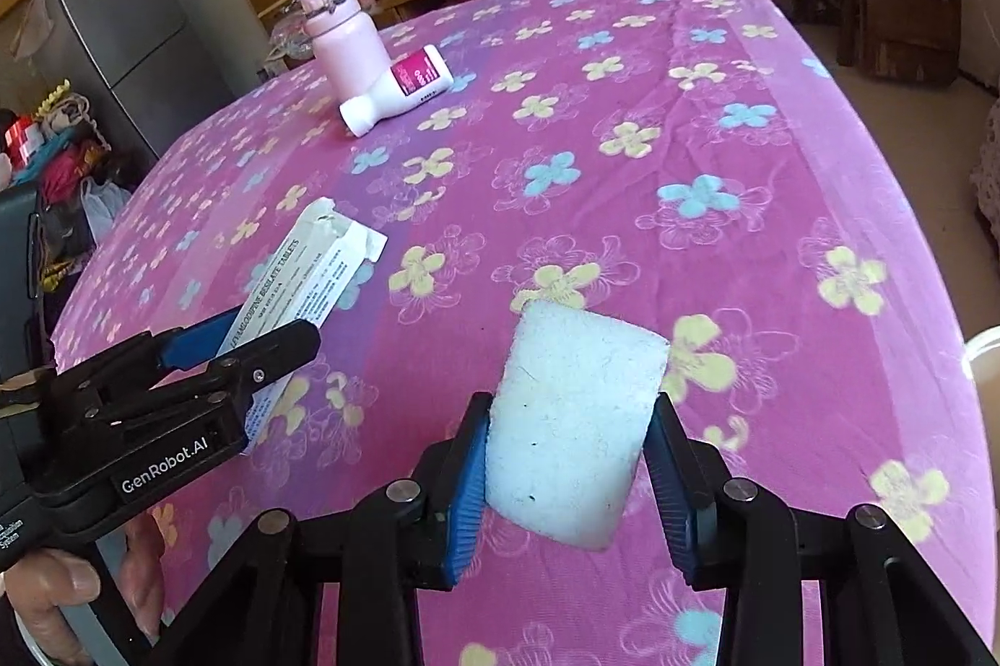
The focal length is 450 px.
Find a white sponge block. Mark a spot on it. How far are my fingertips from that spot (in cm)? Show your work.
Where the fingertips would meet: at (565, 417), depth ≈ 12.9 cm
White sponge block: at (571, 411), depth ≈ 10.2 cm
Ahead = object depth − fingertip depth = 10.2 − 12.9 = -2.7 cm
Right of the fingertips ≈ 0.1 cm
Down from the fingertips ≈ -0.9 cm
Straight-line distance = √(ahead² + right² + down²) = √((-2.7)² + 0.1² + (-0.9)²) = 2.8 cm
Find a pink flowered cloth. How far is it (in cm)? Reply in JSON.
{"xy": [639, 147], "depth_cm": 27.3}
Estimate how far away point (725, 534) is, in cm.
6.8
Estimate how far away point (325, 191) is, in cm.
34.6
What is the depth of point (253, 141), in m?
0.523
